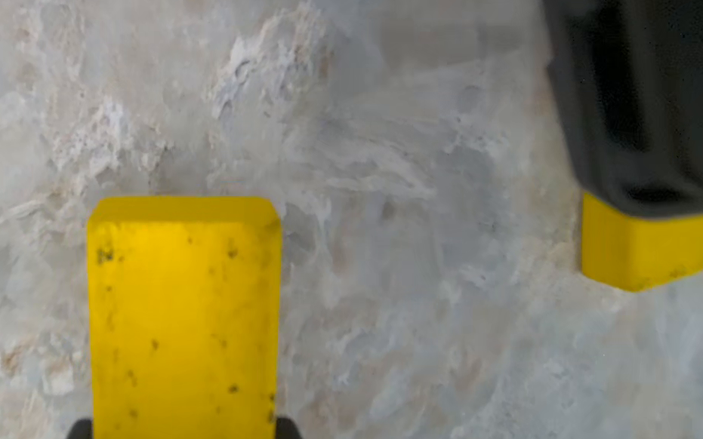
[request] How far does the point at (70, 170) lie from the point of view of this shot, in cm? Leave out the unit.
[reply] 9.5
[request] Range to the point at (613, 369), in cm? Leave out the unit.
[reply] 20.3
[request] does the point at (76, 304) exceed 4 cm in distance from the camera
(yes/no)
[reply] Yes.
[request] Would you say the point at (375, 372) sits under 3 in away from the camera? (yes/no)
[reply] No.
